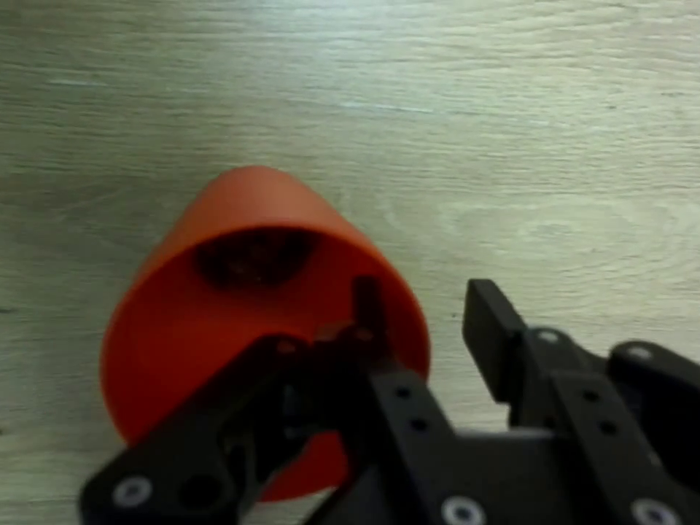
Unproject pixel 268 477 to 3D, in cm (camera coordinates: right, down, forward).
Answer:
(-1.7, 4.6, 11.3)

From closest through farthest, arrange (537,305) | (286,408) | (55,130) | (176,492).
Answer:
(176,492)
(286,408)
(55,130)
(537,305)

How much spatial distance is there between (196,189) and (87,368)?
110 millimetres

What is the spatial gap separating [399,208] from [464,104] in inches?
2.21

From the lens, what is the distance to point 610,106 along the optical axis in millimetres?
266

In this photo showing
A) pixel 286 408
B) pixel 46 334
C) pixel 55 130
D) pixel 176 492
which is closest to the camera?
pixel 176 492

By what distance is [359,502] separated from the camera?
8.1 centimetres

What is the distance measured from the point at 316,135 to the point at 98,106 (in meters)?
0.094

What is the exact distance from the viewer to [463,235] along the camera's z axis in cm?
27.6

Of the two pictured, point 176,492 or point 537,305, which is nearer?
point 176,492

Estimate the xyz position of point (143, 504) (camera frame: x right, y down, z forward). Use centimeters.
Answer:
(-3.0, 3.5, 7.6)

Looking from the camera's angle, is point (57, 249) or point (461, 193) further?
point (461, 193)

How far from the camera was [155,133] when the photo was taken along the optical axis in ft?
0.751

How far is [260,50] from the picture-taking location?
0.739ft

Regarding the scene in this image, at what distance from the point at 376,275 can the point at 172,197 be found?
0.395 feet

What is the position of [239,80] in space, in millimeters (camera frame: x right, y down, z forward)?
(-48, -78, 228)

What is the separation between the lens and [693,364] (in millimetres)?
122

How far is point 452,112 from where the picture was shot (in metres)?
0.251

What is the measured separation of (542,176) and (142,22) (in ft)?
0.645

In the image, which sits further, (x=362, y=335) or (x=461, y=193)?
(x=461, y=193)

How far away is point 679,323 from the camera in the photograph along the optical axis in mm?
325

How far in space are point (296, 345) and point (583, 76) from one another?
211mm

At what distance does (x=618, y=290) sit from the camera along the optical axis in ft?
1.010
